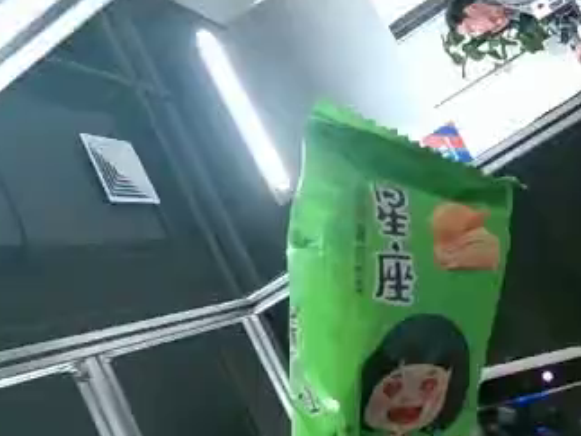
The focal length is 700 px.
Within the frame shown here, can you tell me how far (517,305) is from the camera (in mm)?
1340

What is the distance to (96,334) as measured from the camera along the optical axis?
115.6 cm

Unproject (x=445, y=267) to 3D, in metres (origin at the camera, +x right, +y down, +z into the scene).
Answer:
(0.033, 0.010, 0.144)

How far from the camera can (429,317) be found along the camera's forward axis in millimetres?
143

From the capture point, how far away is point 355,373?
0.462 feet

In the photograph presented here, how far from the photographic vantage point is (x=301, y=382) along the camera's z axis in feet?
0.494

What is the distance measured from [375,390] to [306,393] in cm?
1.6

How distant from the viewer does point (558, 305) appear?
1.304 metres

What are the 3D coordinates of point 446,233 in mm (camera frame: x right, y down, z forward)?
(33, 3, 144)

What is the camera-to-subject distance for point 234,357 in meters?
1.634

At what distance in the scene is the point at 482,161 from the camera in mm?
1370

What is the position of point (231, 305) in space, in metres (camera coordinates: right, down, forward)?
(-0.122, 0.188, 1.521)

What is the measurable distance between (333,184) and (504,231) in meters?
0.039

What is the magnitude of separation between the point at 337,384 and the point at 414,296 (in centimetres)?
2.4

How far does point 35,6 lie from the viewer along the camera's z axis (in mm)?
312
